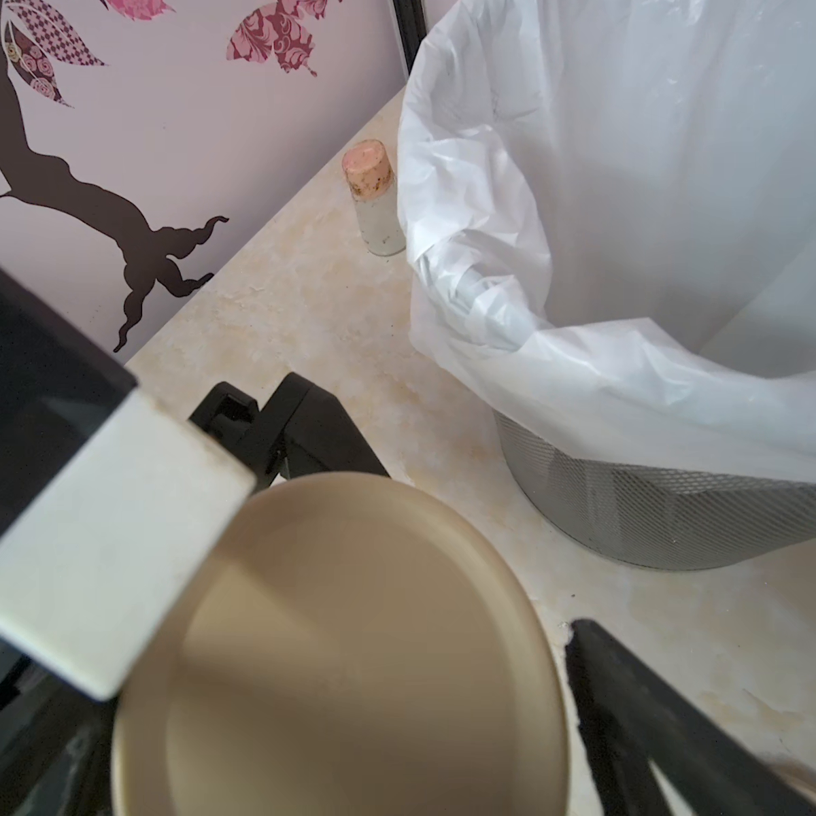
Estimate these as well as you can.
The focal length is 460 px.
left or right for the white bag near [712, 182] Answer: Right!
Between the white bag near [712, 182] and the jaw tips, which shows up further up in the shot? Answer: In the shot, the white bag near [712, 182] appears further up.
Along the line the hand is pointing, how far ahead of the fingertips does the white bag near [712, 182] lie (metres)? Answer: Close to 0.222 metres.
